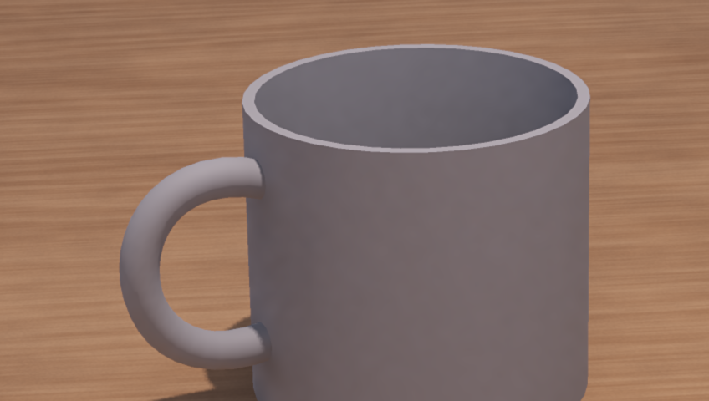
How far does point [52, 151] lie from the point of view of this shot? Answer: Approx. 884 millimeters.
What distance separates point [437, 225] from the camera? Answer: Approx. 645 millimeters.
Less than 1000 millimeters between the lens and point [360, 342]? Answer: Yes.
